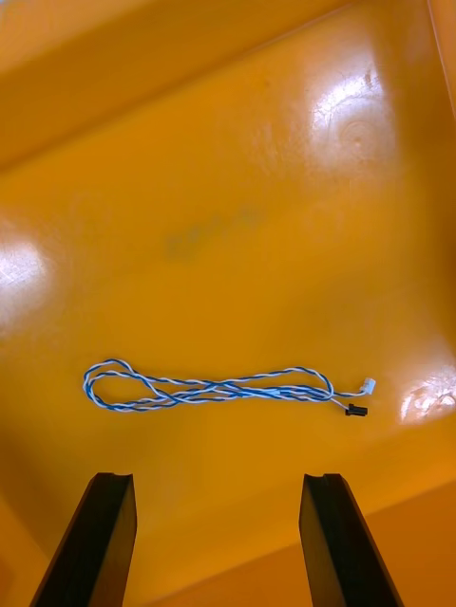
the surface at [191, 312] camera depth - 19.5 centimeters
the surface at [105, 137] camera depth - 17.1 centimeters
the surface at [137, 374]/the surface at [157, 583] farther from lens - the surface at [157, 583]
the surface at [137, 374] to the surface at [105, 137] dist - 11.9 centimeters
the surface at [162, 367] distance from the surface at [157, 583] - 15.2 centimeters
